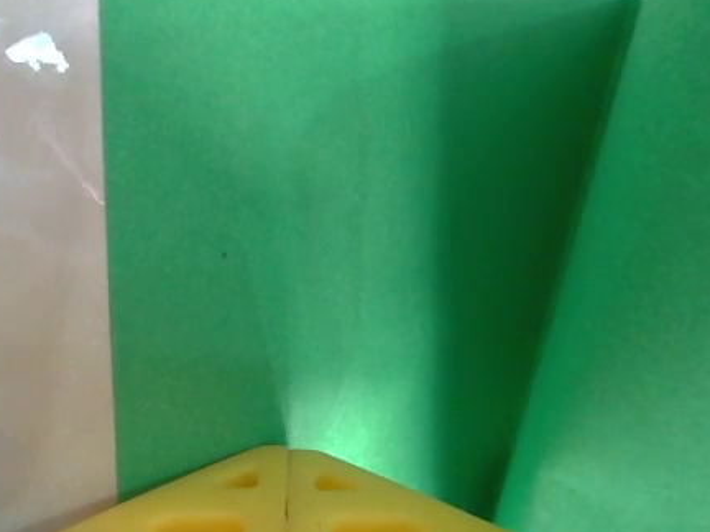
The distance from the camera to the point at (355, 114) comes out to 0.077 m.
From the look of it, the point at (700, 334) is 0.089 m from the camera.
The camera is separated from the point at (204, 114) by 0.062 m.
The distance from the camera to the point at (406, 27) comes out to 0.077 m.
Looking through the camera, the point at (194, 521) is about 0.071 m away.
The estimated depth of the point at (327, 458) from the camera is 0.087 m.
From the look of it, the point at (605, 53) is 0.110 m from the camera.
